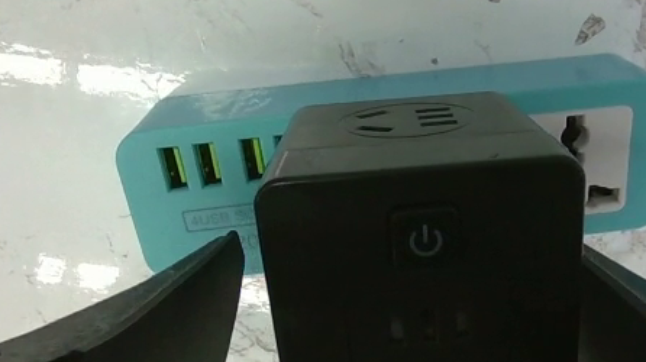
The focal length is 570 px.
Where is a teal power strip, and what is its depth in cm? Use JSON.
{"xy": [193, 161], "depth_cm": 15.4}
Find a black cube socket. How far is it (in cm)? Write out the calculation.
Location: (422, 219)
Endpoints: (267, 279), (581, 250)
Span in pixels = √((581 − 267)² + (279 − 250)²) = 315 px
True span ≈ 5.7 cm
Depth = focal length × true span ÷ span in pixels = 570 × 5.7 ÷ 315 = 10.3 cm
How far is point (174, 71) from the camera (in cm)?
17.4
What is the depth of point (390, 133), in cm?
11.8
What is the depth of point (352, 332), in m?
0.107
